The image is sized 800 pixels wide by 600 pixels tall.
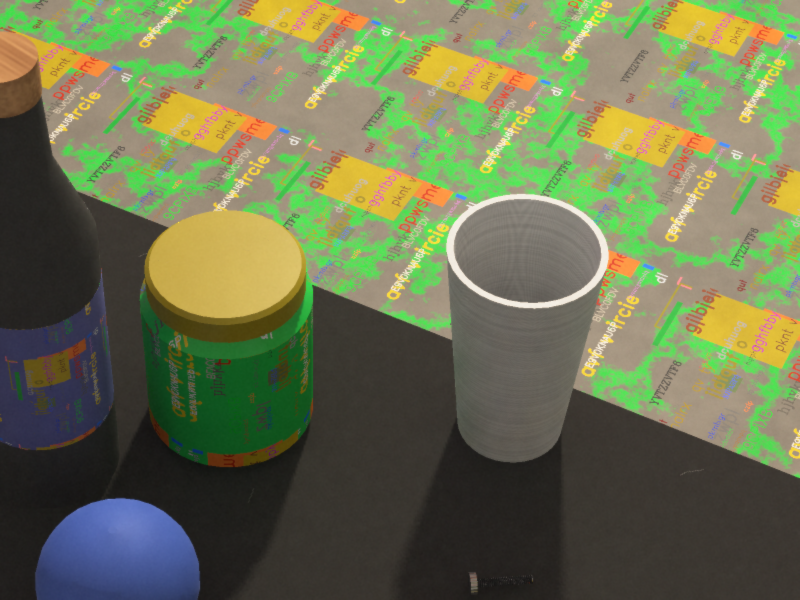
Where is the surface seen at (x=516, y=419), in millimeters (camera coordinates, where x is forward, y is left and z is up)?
(923, -51, -53)

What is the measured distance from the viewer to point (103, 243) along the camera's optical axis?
1039mm

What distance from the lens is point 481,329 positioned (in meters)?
0.88

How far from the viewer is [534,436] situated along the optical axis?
936 mm

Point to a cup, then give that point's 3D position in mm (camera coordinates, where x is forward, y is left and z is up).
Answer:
(514,339), at (878, -48, -17)

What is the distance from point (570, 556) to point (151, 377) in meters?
0.20

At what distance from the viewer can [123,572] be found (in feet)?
2.70

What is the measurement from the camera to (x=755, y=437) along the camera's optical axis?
1.99 m

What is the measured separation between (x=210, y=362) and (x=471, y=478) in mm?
137

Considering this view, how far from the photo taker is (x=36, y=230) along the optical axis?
2.673 feet

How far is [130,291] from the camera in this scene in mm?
1016

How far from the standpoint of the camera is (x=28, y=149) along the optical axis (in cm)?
79.5

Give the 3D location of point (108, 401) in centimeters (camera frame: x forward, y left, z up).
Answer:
(90.5, 12.6, -4.4)

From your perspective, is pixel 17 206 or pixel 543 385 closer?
pixel 17 206

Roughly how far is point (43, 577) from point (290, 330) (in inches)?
5.82

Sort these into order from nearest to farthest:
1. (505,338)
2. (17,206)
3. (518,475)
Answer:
(17,206)
(505,338)
(518,475)

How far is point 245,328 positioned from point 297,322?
0.096 ft

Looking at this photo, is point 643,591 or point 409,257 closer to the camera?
point 643,591
